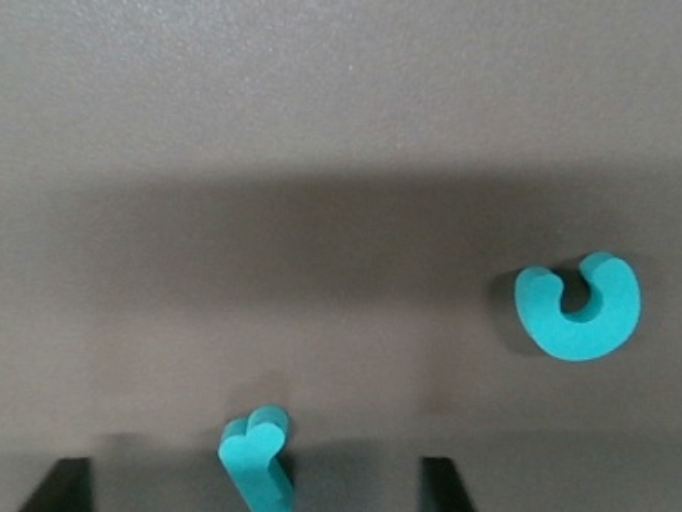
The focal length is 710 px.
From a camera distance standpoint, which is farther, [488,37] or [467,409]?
[467,409]

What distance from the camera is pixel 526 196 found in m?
0.15

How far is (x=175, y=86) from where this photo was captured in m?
0.15

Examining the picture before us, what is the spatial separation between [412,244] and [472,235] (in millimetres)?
13

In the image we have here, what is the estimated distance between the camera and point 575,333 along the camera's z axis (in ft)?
0.52

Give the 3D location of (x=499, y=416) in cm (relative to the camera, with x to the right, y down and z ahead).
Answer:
(3.7, 3.7, 16.8)

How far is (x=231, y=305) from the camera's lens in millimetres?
159

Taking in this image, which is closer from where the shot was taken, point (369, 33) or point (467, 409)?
point (369, 33)

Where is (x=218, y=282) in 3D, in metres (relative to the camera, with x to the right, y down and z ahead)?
(-0.028, 0.006, 0.158)

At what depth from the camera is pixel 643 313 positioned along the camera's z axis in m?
0.16

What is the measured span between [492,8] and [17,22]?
100 millimetres

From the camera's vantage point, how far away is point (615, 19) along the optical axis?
0.479ft

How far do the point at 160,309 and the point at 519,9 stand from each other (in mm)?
101

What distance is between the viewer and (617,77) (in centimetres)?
14.9

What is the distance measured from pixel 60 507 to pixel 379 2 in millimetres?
119

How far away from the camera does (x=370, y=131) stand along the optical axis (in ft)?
0.49

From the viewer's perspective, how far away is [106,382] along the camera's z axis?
0.534 ft

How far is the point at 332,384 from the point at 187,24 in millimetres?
86

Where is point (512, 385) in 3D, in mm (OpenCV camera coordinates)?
(39, 30, 166)

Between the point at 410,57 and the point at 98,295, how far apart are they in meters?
0.09
